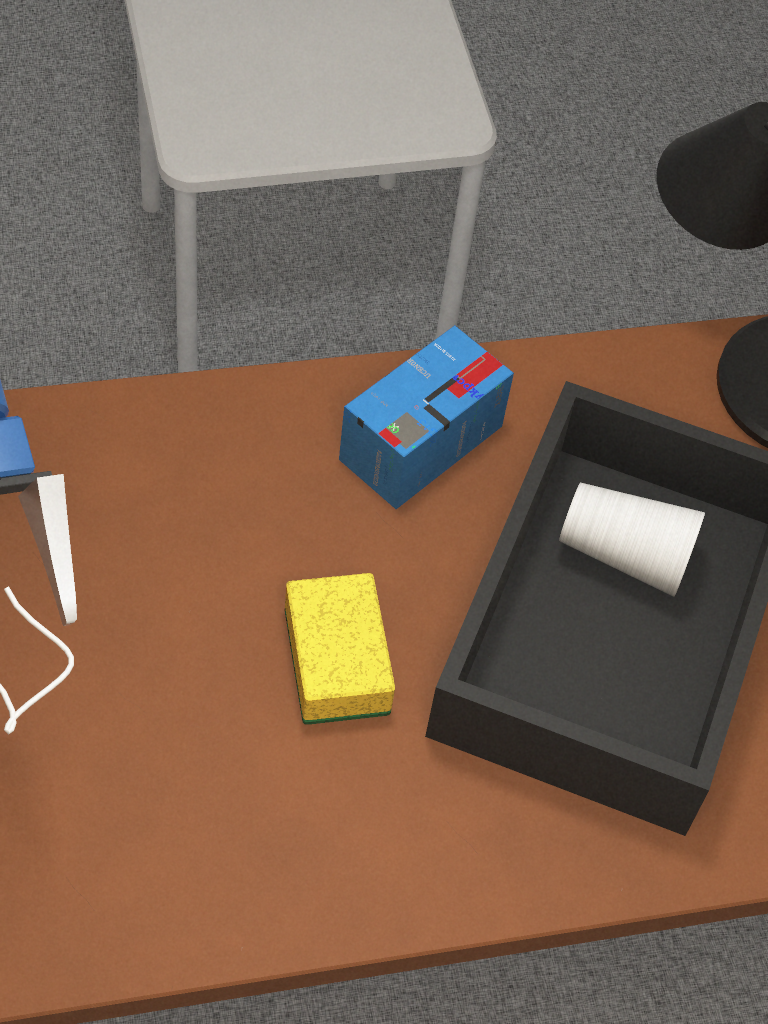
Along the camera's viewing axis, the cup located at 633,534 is 1.37 m out.
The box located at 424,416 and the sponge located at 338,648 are 0.20 m apart.
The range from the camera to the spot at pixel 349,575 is 1.36 m.
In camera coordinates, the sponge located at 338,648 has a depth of 1.32 m.
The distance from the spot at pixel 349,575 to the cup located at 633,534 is 0.22 m.
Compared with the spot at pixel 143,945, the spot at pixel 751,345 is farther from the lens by 0.32 m.
